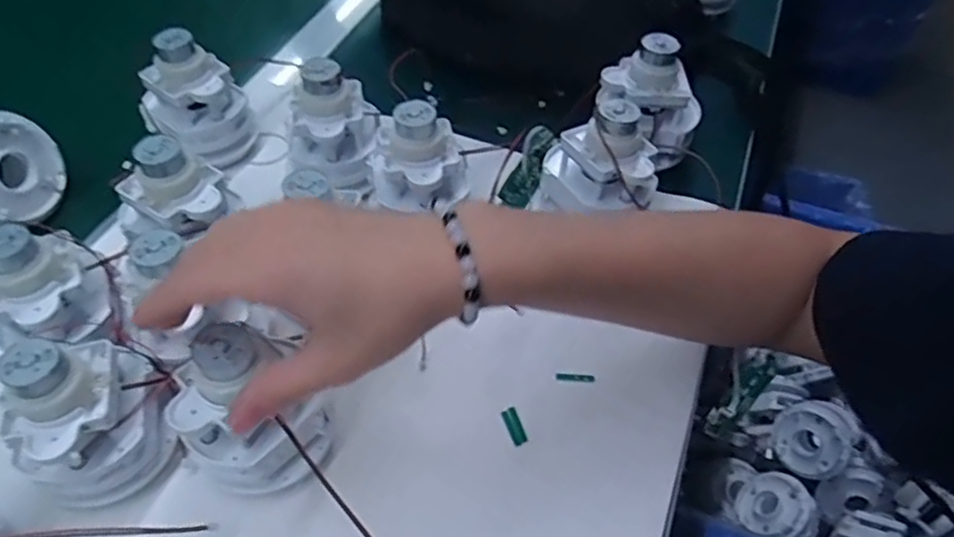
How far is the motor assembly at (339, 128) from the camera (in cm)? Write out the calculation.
Opposite edges: (308, 59), (360, 199)
Physical size ~ 9.4 cm
Apparent size = sqrt((360 - 308)**2 + (199 - 59)**2) = 149 px
Focal length ~ 660 px
Distance = focal length * physical size / apparent size = 660 * 9.4 / 149 = 41.6 cm
